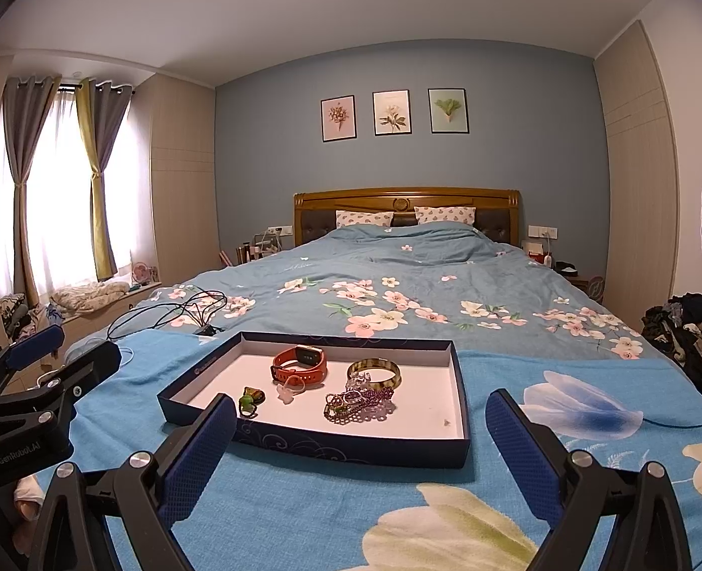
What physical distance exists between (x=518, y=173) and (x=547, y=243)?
0.600 metres

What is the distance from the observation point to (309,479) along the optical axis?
202 mm

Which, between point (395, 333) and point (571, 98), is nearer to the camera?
point (395, 333)

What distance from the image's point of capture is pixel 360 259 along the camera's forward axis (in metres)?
1.362

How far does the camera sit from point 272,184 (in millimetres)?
2647

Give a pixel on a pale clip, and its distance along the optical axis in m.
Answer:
(288, 392), 0.322 m

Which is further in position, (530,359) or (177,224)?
(177,224)

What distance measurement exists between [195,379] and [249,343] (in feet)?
0.375

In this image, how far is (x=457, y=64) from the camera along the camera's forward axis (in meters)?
1.924

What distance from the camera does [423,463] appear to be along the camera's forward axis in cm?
20.5

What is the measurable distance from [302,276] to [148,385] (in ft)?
2.604

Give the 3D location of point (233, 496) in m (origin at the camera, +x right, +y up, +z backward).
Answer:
(-0.091, -0.156, -0.180)

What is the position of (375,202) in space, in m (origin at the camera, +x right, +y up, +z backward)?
(0.187, 0.647, -2.328)

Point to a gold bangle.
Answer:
(374,370)

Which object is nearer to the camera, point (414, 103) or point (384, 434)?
point (384, 434)

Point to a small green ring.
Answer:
(250, 398)

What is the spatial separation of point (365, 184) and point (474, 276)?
1505 mm

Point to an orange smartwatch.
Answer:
(300, 365)

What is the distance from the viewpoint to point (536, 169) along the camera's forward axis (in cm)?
196.4

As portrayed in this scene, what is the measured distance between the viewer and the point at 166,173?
219.9cm

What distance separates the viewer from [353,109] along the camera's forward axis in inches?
89.55
